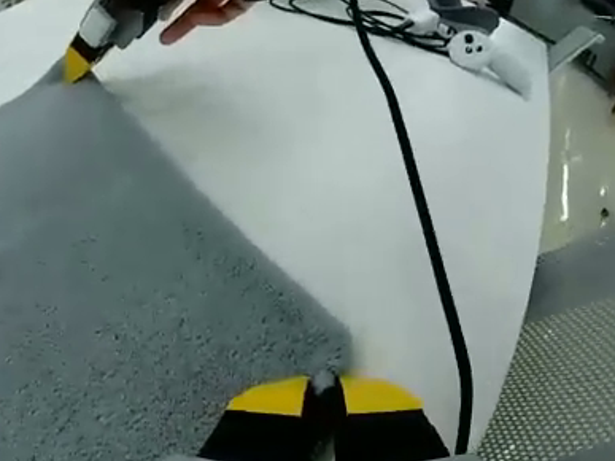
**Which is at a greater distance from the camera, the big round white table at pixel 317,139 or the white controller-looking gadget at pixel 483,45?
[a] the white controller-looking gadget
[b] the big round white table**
a

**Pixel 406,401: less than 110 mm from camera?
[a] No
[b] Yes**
b

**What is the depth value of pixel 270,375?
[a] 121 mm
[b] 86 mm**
a

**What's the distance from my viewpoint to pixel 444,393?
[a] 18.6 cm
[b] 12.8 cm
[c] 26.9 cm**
b

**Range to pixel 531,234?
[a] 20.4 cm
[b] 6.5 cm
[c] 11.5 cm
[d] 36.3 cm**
a

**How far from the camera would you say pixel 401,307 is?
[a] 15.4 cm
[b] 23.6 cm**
a

